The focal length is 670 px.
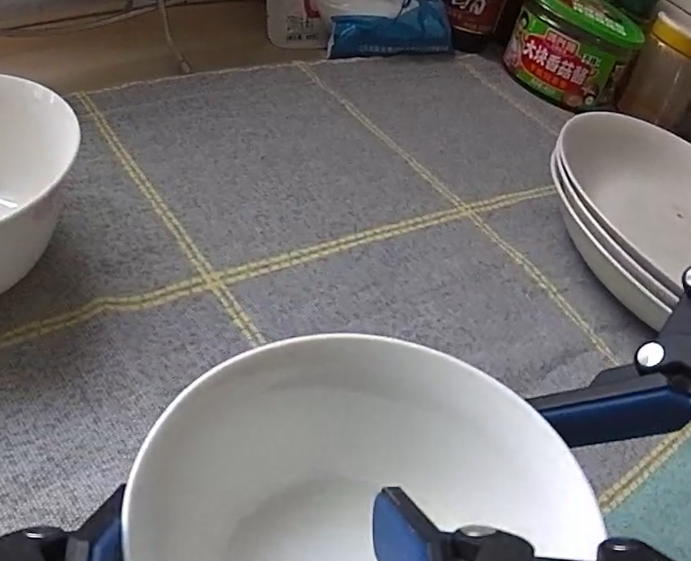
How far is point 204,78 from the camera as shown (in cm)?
38.7

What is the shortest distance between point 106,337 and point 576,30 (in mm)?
412

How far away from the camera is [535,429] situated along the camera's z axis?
6.40 inches

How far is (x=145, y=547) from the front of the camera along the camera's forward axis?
124mm

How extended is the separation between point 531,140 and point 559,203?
0.239 ft

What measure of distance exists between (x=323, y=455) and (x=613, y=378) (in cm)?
7.9

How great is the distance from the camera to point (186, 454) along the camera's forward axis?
145 millimetres

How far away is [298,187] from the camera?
0.329 metres

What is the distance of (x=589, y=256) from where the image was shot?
321 millimetres

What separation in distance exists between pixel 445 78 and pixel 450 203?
0.163 meters

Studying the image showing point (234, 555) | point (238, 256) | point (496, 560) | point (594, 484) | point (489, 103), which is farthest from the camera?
point (489, 103)

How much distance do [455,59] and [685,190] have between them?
8.07 inches

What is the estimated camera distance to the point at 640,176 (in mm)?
405

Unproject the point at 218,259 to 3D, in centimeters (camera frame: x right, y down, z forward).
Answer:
(-5.2, -0.9, 27.7)

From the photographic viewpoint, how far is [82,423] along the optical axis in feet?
0.662

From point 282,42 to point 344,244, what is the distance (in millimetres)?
220

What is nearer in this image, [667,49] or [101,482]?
[101,482]

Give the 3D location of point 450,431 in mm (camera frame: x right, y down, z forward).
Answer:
(28, 39, 173)

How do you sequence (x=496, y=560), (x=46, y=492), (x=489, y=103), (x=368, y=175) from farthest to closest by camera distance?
(x=489, y=103) → (x=368, y=175) → (x=46, y=492) → (x=496, y=560)

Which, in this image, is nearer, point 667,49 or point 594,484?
point 594,484

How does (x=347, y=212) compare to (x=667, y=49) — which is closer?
(x=347, y=212)

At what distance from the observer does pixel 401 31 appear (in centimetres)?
46.2

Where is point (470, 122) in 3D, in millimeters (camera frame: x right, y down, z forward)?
(84, -105, 433)
